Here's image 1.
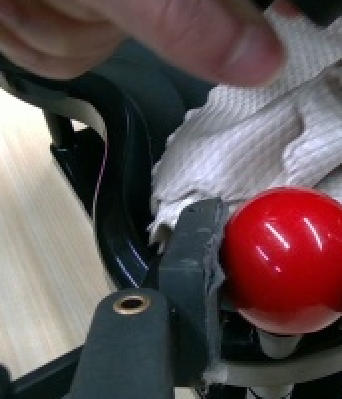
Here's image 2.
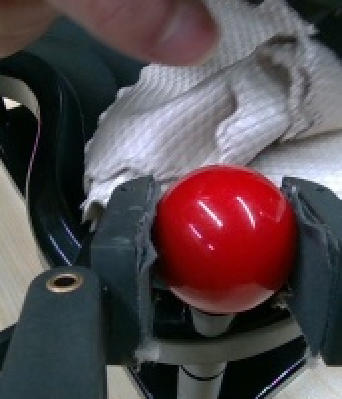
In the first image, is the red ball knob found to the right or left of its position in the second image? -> Right
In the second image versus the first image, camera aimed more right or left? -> Right
